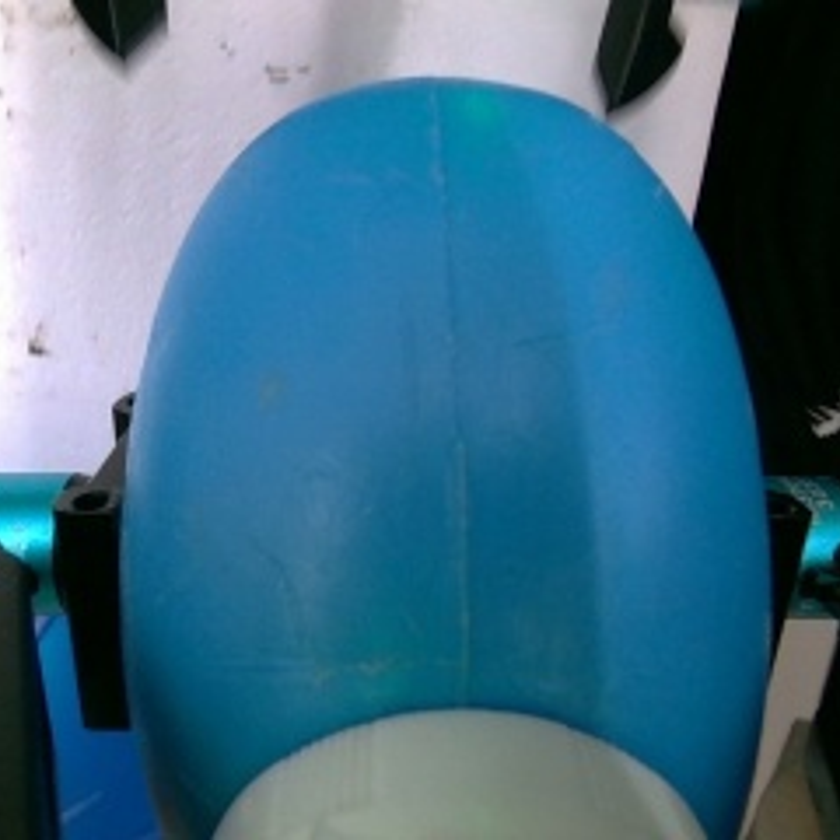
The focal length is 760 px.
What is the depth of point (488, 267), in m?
0.071
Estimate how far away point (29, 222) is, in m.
0.292
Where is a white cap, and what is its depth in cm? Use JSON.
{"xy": [463, 796], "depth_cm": 5.4}
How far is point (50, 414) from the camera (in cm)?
31.9
